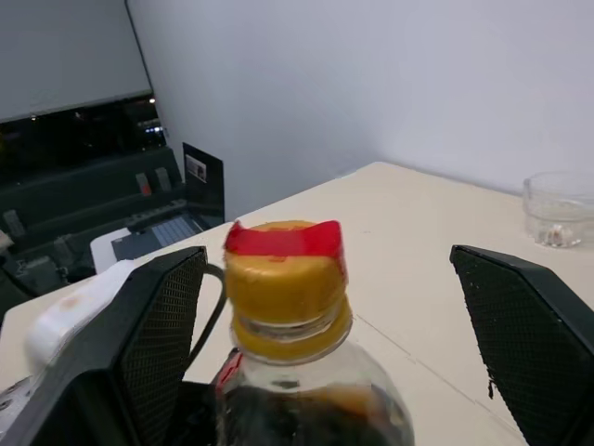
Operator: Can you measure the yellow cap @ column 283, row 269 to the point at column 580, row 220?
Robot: approx. 554 millimetres
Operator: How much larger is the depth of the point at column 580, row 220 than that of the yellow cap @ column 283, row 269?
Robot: approx. 398 millimetres
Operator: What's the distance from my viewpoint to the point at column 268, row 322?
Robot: approx. 84 millimetres
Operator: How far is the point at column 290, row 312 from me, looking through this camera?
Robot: approx. 83 millimetres
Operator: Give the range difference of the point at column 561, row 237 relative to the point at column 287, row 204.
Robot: approx. -289 millimetres
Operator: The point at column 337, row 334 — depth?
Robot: approx. 92 millimetres
